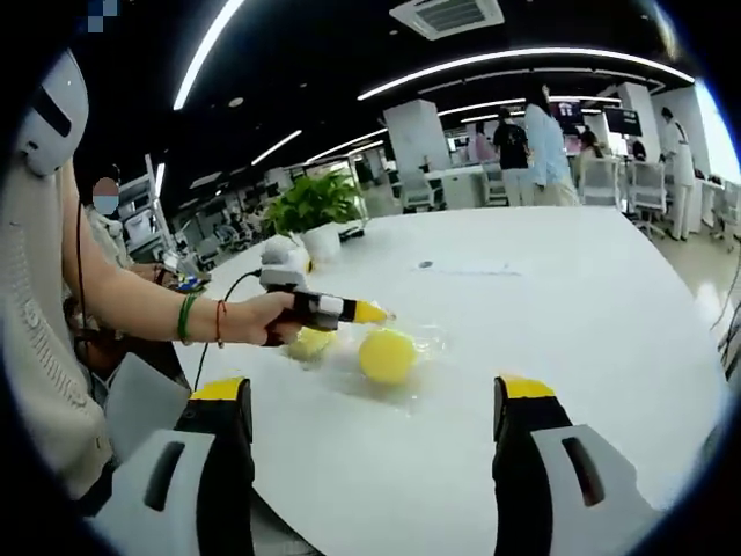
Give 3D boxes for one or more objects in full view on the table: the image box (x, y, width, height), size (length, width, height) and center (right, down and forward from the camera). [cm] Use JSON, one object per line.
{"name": "yellow ball", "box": [359, 329, 58, 56], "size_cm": [7.0, 5.0, 6.9], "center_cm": [2.4, 11.4, 30.9]}

